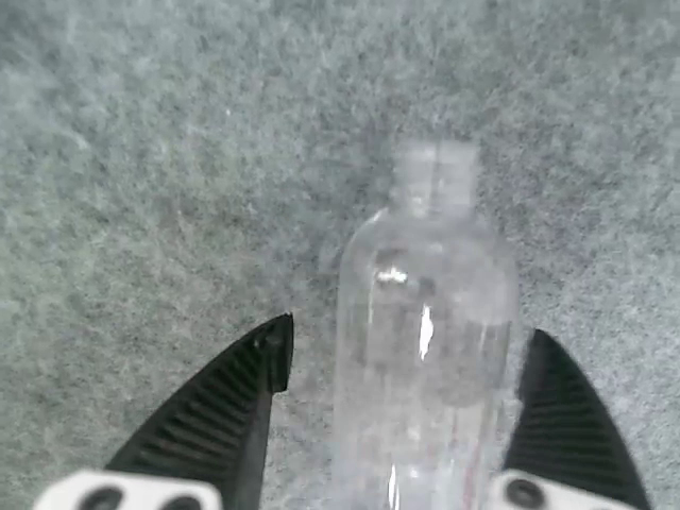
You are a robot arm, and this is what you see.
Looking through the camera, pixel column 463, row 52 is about 0.12 meters away.
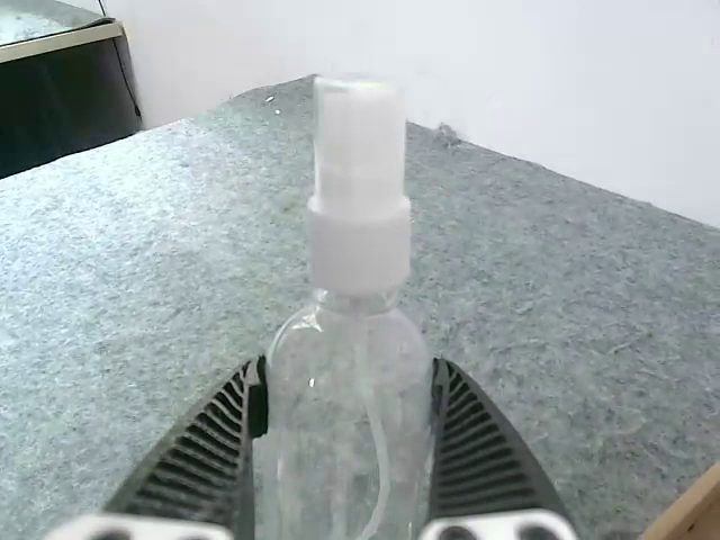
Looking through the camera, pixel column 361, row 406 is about 0.12 meters away.
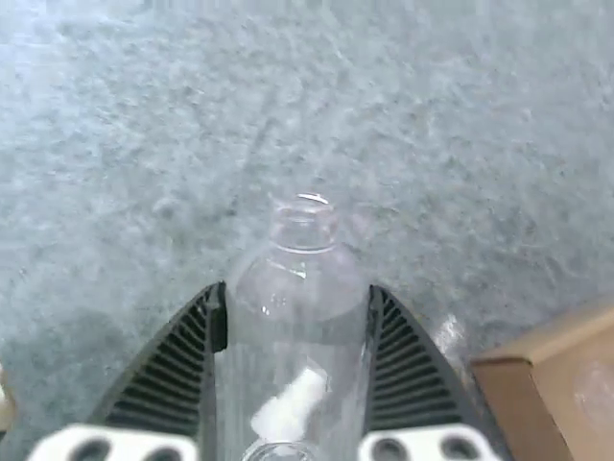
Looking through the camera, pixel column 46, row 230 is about 0.23 meters away.
